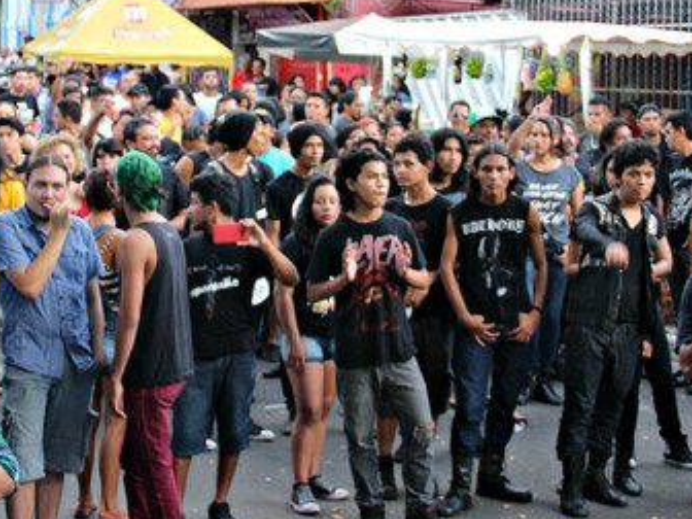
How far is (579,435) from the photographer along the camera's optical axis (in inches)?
323

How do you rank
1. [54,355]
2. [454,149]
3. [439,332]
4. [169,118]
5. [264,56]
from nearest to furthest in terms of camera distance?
[54,355], [439,332], [454,149], [169,118], [264,56]

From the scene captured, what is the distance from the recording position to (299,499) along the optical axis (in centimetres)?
838

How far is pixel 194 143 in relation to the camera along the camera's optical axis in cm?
1256

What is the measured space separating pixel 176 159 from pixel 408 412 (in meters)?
5.09

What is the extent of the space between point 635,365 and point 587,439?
436 mm

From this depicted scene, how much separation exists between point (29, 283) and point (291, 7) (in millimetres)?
19847

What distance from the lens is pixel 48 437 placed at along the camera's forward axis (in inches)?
285

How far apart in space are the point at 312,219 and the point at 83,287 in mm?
1619

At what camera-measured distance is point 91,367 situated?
7342mm

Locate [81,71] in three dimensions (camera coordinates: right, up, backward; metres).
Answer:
(-3.69, 2.62, -23.26)

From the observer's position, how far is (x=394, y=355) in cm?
777

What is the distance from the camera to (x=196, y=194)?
785 centimetres

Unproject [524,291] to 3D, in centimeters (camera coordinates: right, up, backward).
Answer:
(89, -16, -844)

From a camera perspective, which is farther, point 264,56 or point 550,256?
point 264,56

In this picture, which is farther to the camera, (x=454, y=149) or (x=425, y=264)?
(x=454, y=149)

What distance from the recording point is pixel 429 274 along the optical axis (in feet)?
26.3

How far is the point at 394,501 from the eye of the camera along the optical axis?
339 inches

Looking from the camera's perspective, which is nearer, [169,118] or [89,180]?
[89,180]

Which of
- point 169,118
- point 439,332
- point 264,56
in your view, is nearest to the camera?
point 439,332

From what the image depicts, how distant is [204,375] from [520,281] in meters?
1.72

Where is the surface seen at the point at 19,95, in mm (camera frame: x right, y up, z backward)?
(-3507, 1757, -17928)

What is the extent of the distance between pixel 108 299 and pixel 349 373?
3.95ft
